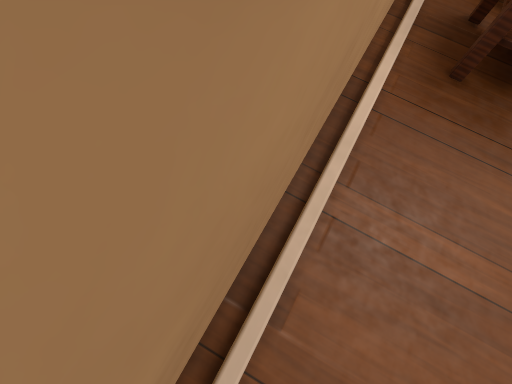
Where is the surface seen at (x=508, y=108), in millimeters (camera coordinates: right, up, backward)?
(1093, 361, -1282)

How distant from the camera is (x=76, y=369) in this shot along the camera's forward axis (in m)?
0.122

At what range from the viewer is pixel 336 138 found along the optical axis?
3.668 feet

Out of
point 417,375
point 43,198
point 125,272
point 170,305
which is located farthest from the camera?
point 417,375

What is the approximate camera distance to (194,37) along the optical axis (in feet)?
0.270

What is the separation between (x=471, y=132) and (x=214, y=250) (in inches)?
52.13

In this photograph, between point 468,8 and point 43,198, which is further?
point 468,8

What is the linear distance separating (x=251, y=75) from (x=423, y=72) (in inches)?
58.53

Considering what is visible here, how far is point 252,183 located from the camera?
11.70 inches

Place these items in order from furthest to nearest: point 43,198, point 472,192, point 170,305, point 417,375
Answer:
1. point 472,192
2. point 417,375
3. point 170,305
4. point 43,198

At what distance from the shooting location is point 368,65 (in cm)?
131.1

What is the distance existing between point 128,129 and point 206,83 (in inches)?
1.47

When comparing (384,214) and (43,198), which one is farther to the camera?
(384,214)

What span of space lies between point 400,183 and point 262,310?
67.6cm

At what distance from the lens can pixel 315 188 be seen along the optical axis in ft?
3.013

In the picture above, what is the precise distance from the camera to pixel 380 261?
36.47 inches

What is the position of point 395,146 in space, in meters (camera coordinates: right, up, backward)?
(0.532, 0.174, -1.130)

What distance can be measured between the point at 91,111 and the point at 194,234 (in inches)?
5.28

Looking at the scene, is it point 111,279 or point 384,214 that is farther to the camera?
point 384,214

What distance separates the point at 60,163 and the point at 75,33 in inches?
1.01

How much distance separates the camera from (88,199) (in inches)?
2.96

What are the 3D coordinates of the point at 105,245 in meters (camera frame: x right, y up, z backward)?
(-0.048, -0.017, -0.094)

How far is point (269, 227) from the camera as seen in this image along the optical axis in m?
0.938
